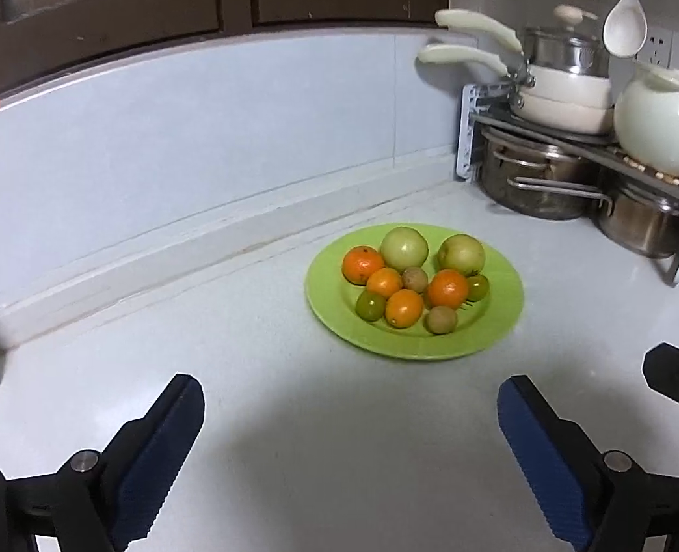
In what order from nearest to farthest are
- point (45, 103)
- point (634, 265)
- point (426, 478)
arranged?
1. point (426, 478)
2. point (45, 103)
3. point (634, 265)

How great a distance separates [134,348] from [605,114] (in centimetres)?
65.6

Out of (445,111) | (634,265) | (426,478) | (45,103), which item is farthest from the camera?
(445,111)

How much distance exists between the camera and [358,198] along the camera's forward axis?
1.820 ft

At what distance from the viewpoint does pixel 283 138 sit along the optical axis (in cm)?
46.1

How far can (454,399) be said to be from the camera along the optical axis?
29.9 centimetres

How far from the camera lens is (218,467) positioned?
0.256 m

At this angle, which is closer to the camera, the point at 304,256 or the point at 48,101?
the point at 48,101

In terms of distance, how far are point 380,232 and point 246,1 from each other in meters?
0.340

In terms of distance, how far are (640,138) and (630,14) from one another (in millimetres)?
208

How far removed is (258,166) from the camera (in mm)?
461

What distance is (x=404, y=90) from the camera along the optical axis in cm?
52.6

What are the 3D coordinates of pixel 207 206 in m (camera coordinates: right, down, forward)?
(-0.155, -0.081, 0.444)

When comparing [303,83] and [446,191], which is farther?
[446,191]

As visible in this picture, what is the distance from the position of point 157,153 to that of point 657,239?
2.124 ft

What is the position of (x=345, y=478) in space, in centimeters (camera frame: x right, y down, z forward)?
(0.3, 13.8, 24.9)

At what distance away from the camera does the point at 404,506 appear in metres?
0.229

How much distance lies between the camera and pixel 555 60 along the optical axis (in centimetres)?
44.1

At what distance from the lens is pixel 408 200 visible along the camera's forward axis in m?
0.597

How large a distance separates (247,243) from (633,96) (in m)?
0.522

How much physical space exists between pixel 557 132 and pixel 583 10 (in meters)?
0.238

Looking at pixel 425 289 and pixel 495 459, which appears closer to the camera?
pixel 495 459

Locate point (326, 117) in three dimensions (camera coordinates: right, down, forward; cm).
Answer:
(-1.8, -20.1, 47.9)
